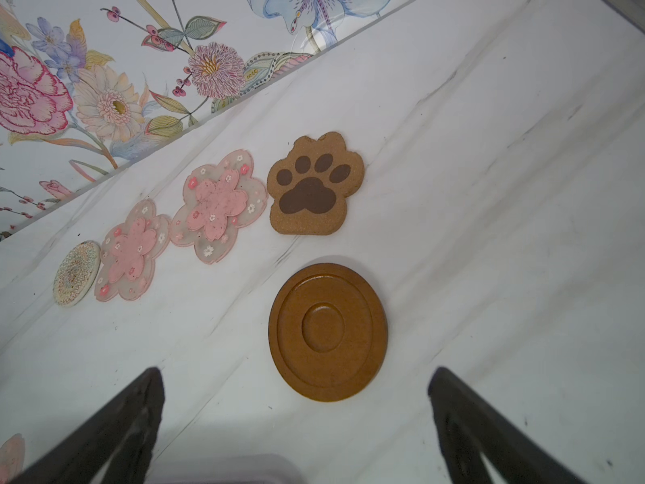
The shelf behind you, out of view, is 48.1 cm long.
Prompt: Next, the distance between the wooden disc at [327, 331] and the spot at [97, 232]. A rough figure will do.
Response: about 445 mm

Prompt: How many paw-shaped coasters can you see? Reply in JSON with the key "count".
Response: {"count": 1}

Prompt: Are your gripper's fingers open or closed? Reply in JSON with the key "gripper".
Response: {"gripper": "open"}

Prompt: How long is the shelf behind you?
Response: The shelf behind you is 48.1 cm long.

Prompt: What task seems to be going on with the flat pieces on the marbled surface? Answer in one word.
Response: Arranging

